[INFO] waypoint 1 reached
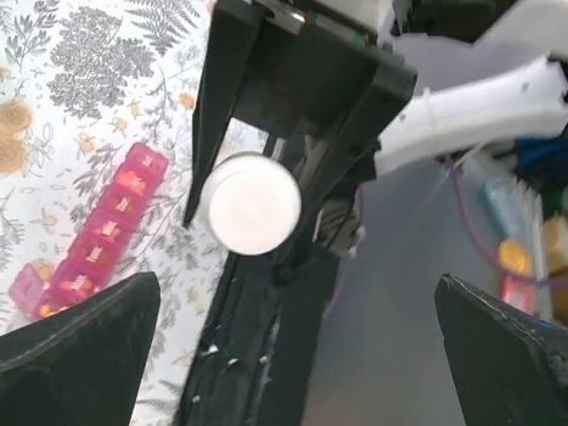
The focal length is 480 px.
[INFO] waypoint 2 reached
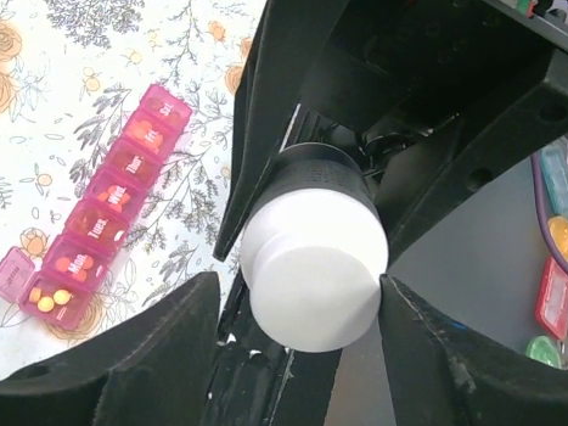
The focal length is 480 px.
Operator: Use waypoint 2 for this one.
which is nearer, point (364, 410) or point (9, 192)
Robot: Point (9, 192) is nearer the lens.
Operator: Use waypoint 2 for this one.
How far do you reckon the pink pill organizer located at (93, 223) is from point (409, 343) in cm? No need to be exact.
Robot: ~29 cm
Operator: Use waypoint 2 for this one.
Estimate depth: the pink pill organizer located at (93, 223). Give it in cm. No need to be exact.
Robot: 34 cm, roughly.
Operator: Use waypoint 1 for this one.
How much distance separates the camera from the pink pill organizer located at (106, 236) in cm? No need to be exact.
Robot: 43 cm or so.
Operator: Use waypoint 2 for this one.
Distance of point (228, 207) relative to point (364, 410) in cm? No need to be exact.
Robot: Roughly 35 cm in a straight line.
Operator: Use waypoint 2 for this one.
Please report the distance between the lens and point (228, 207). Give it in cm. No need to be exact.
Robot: It's 19 cm away.
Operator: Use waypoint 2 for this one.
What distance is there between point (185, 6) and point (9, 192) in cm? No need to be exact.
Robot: It's about 24 cm.
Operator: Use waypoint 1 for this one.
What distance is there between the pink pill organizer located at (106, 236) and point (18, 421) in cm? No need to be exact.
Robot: Just about 37 cm.
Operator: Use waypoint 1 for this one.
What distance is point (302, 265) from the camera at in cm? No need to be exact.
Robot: Around 56 cm.
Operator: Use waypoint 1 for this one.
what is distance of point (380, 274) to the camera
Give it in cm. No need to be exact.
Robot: 63 cm or so.
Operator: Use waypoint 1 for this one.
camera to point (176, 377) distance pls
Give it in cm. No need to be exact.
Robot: 43 cm, roughly.
